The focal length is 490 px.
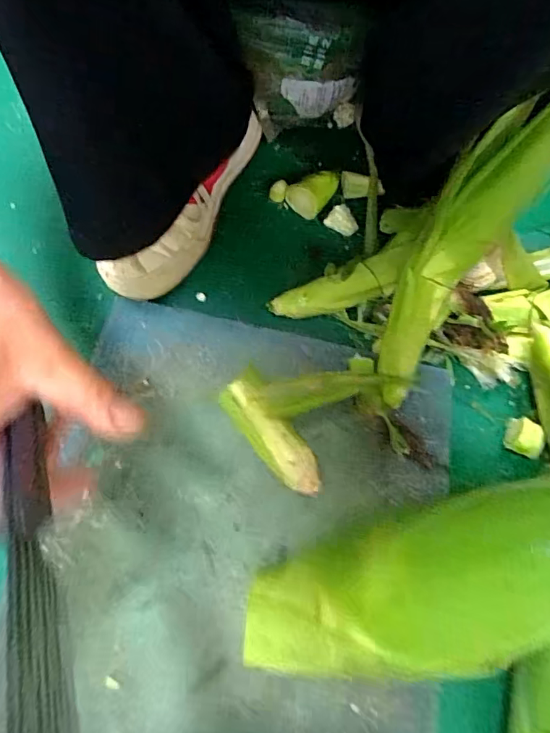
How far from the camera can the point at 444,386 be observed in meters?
0.45

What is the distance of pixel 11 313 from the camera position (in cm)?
21.0

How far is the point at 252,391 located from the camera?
385mm

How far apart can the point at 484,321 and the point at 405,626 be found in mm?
256

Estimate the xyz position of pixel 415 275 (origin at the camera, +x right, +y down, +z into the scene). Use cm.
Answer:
(11.5, -7.9, 39.6)

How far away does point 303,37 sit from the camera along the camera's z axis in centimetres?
40.0

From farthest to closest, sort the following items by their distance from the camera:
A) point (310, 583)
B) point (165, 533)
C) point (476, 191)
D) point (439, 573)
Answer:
point (165, 533)
point (476, 191)
point (310, 583)
point (439, 573)

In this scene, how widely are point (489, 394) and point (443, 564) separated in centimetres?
24.8

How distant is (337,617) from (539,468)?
0.27m

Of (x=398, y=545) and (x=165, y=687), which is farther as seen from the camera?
(x=165, y=687)

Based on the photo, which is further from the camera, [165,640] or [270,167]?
[270,167]

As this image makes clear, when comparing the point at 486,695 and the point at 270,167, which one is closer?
the point at 486,695

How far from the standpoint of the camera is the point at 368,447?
1.404 ft

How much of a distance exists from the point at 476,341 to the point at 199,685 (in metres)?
0.33

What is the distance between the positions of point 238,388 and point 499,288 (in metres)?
0.27

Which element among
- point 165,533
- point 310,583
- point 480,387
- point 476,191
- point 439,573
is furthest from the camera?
point 480,387

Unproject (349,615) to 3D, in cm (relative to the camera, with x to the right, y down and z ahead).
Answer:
(3.7, 12.0, 27.8)

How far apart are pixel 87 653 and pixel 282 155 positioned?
464mm

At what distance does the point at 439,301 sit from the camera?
1.332 ft

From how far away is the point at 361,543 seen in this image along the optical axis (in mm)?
284

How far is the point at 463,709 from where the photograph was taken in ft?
1.35

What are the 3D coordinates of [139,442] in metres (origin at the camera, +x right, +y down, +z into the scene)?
(-0.109, 0.054, 0.406)

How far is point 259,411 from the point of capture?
38.0 cm
